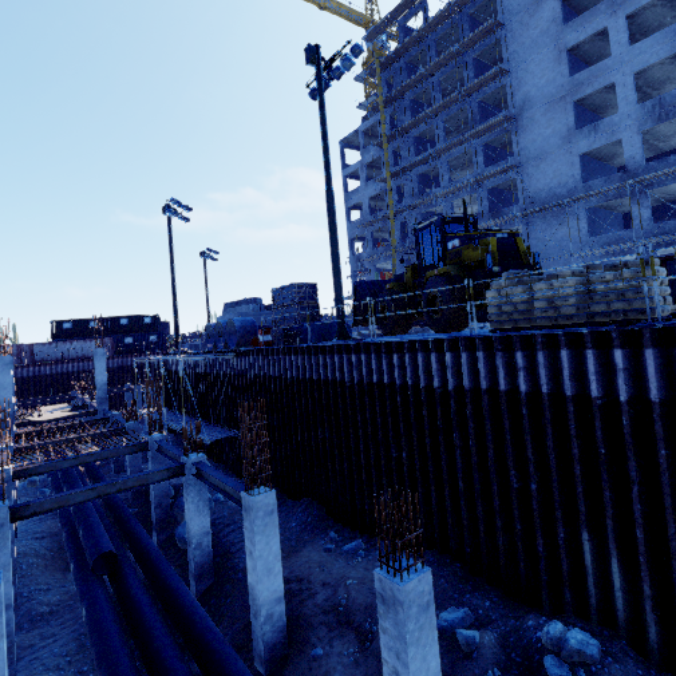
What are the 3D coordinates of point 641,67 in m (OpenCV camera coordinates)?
(19.90, -17.72, 25.47)

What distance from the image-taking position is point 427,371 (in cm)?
1156

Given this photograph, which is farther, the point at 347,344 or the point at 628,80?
the point at 628,80

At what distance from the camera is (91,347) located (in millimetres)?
54671

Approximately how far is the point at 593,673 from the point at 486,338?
6263mm

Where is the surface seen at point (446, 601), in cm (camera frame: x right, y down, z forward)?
(256, 606, 1029)

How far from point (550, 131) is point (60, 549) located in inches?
1534

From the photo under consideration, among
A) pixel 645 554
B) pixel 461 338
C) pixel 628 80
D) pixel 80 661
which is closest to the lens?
pixel 645 554

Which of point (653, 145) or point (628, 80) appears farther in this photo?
point (653, 145)

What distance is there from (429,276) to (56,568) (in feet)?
62.0

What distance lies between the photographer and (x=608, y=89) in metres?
28.7

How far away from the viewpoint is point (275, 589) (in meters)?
10.6

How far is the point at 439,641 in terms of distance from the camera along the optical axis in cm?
917

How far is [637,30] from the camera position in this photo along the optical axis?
92.2ft

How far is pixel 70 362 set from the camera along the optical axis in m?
51.3

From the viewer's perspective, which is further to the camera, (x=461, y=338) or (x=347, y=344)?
(x=347, y=344)

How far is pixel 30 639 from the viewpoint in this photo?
47.2 ft

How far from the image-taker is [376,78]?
139 feet

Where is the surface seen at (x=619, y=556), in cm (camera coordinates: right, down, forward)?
(525, 402, 796)

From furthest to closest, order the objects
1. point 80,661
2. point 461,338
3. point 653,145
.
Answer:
point 653,145
point 80,661
point 461,338

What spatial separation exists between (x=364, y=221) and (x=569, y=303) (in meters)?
42.8

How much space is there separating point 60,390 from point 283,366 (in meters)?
43.6

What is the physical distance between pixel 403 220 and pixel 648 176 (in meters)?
23.3
